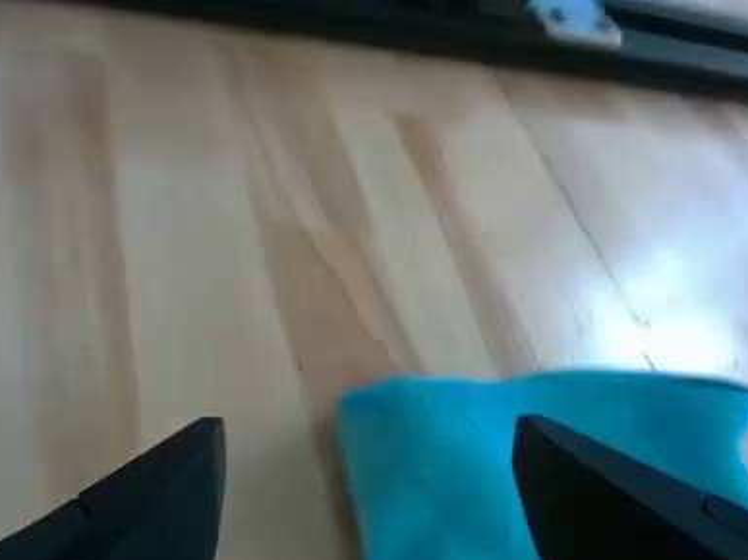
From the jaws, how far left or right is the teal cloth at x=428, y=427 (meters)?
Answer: 0.015 m to the right
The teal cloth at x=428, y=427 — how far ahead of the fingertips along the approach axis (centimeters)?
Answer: 4.3 cm
